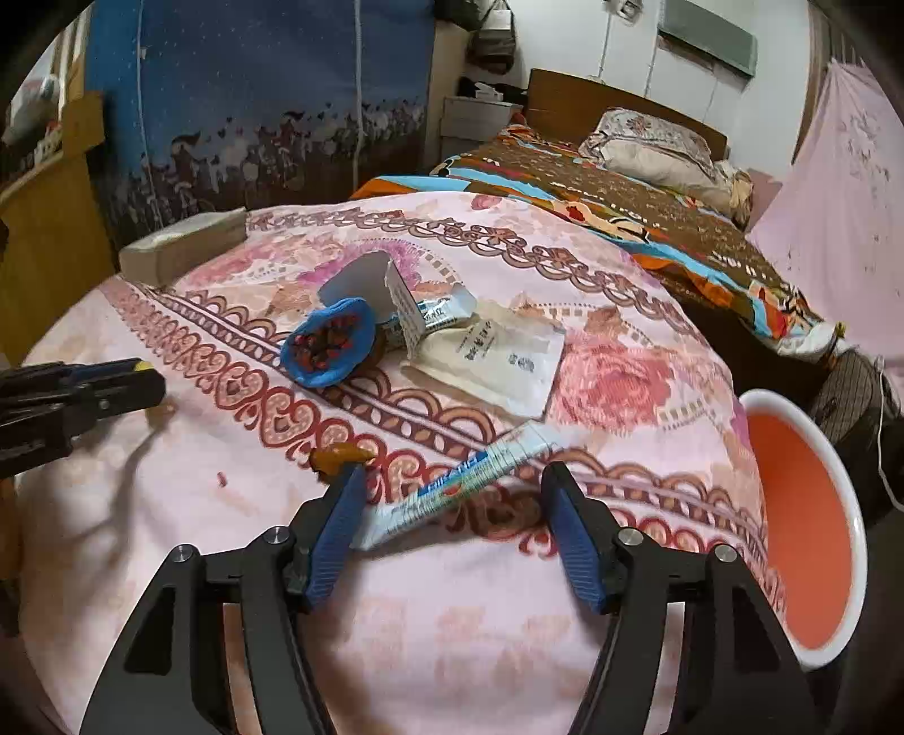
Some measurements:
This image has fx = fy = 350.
**Tell me the width of the white packet at pixel x=503, y=355 in the real world. No need to be exact.**
Around 2 in.

**Compute the depth of the white packet at pixel x=503, y=355 in camera coordinates. No need to be exact.**
Around 7 in.

**Estimate the camera's range to the patterned blanket at pixel x=456, y=628. No need to be exact.**
Around 3 in.

